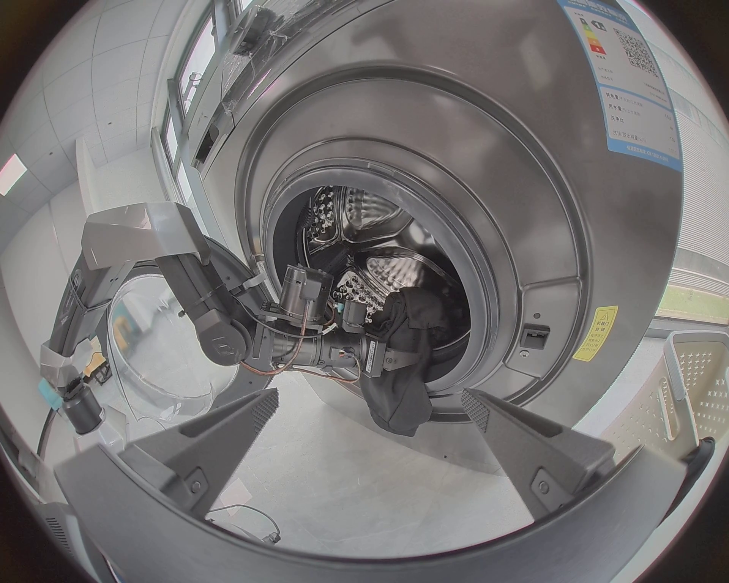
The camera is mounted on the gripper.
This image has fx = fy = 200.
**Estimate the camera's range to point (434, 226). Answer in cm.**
About 13.2 centimeters

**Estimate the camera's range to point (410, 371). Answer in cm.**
About 25.6 centimeters

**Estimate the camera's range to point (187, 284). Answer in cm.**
About 15.9 centimeters

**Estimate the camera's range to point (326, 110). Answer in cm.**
About 11.8 centimeters

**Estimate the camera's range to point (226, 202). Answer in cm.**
About 26.9 centimeters

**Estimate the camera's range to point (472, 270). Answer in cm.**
About 13.3 centimeters

